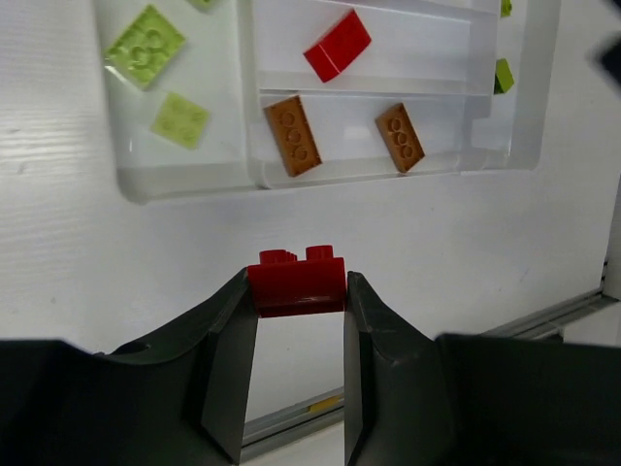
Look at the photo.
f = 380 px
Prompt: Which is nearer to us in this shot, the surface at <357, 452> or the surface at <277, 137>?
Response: The surface at <357, 452>.

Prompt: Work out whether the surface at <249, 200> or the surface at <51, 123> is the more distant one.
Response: The surface at <249, 200>.

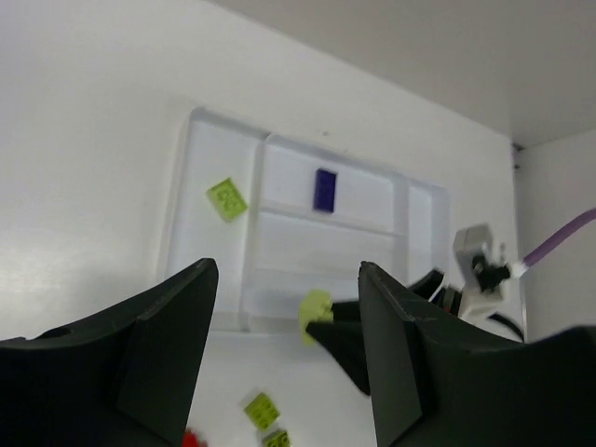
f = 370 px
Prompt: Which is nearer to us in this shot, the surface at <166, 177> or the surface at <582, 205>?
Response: The surface at <166, 177>.

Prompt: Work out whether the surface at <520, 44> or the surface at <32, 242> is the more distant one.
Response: The surface at <520, 44>.

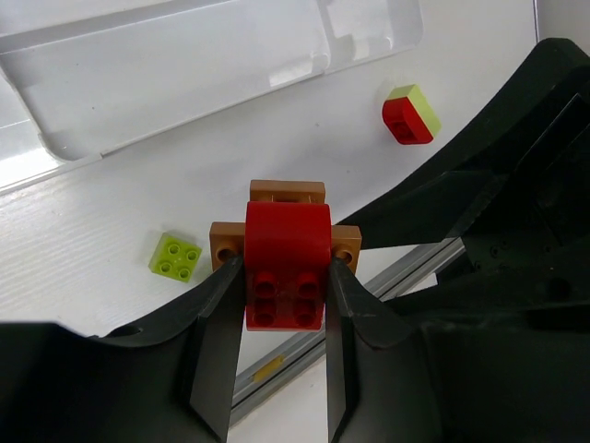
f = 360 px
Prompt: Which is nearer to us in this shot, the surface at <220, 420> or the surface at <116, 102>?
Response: The surface at <220, 420>.

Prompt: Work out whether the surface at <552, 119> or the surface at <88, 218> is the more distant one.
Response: The surface at <88, 218>.

